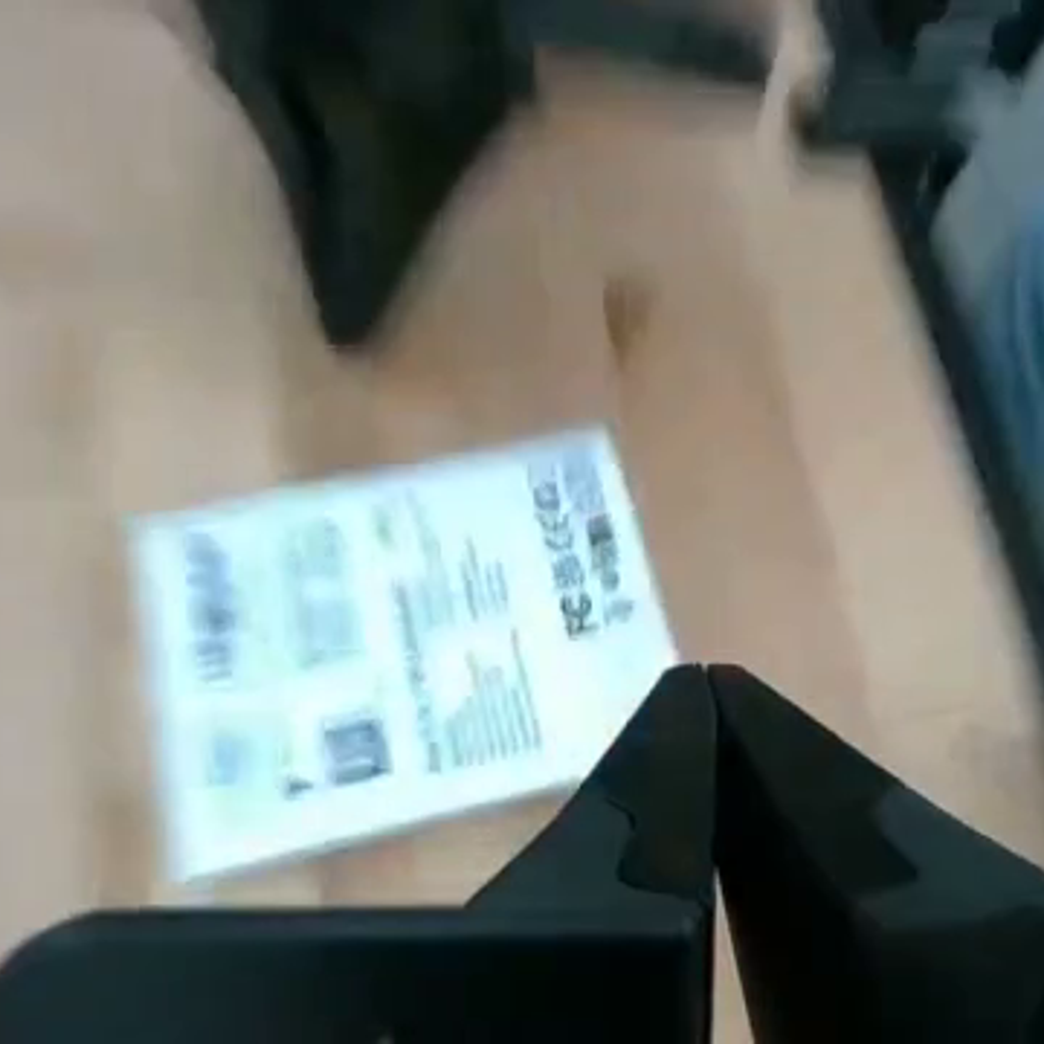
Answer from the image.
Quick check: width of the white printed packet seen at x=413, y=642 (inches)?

3.3 in.

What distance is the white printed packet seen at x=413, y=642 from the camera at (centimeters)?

22.4 cm.

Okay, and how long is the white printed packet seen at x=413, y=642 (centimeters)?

11.9 cm.

